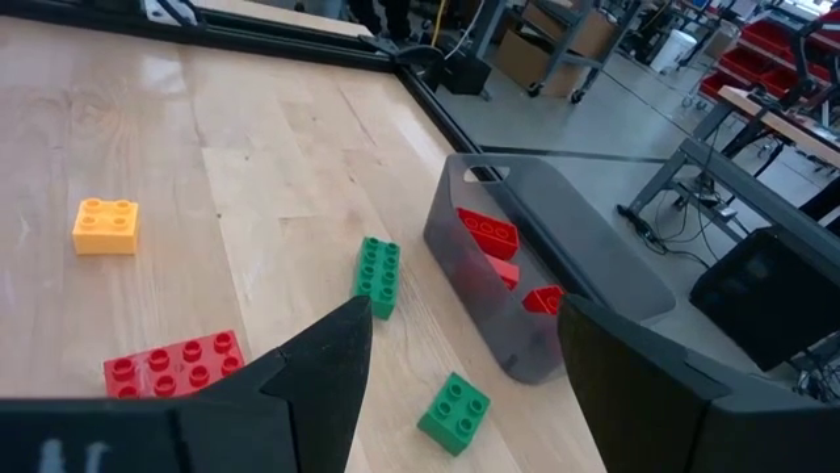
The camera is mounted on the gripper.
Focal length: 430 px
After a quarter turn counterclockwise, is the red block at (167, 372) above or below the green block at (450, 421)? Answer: below
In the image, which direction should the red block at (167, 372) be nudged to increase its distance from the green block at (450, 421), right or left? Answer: left
